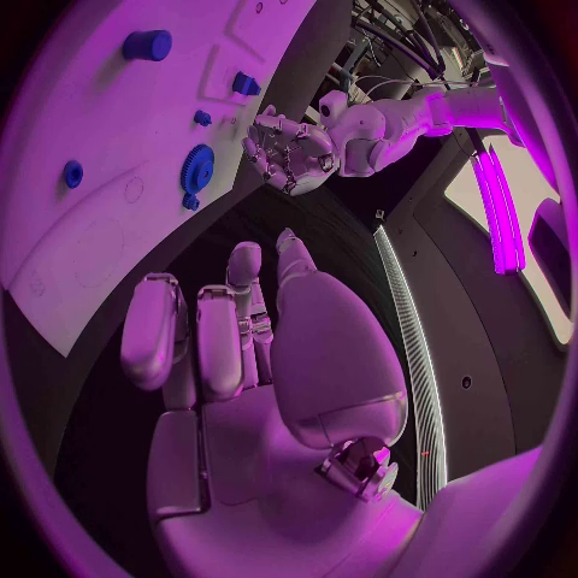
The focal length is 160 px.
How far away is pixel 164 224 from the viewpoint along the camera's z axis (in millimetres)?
179

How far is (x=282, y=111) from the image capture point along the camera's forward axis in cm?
41.6

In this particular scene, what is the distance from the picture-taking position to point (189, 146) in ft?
0.504

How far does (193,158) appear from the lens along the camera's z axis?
6.39 inches

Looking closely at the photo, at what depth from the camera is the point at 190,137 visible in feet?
0.482

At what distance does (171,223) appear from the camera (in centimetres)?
19.4

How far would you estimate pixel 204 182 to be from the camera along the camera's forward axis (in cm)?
20.0

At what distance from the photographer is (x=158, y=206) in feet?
0.507

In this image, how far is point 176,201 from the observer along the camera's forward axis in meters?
0.185
